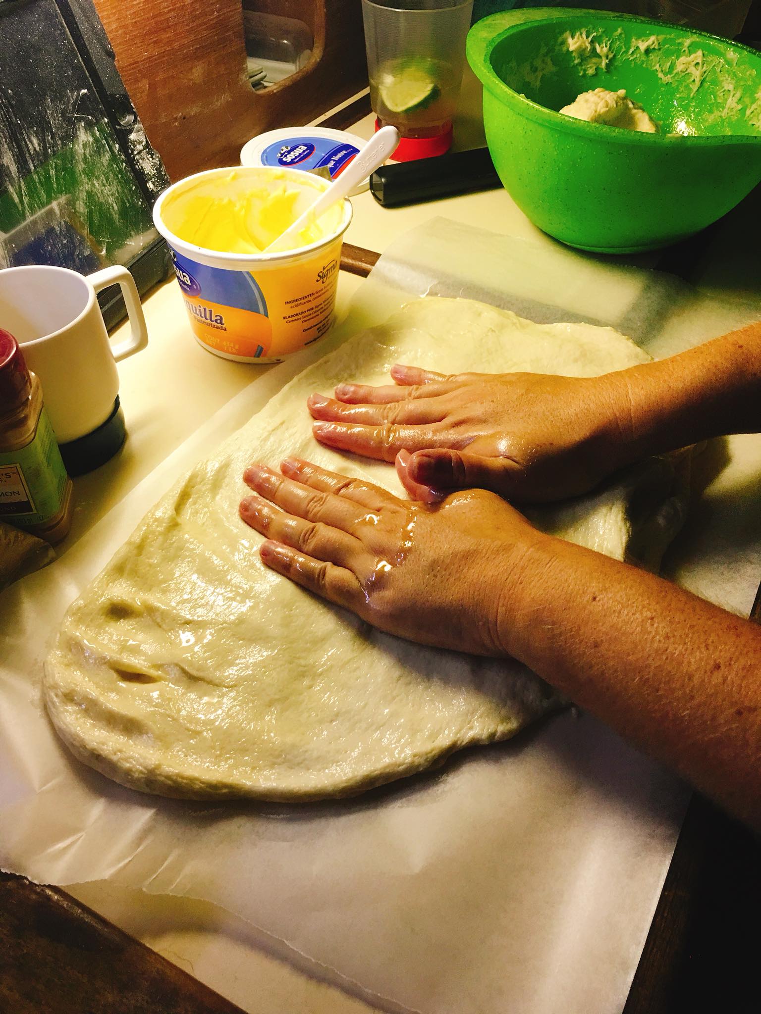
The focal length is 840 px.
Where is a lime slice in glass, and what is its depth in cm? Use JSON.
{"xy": [409, 91], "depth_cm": 74.8}
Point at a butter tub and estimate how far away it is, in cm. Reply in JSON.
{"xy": [252, 280], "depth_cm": 53.2}
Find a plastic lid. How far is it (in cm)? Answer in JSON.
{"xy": [305, 151], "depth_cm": 71.3}
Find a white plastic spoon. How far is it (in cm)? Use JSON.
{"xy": [342, 183], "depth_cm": 55.5}
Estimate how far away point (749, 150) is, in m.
0.570
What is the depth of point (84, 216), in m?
0.580
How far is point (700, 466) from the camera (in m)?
0.547
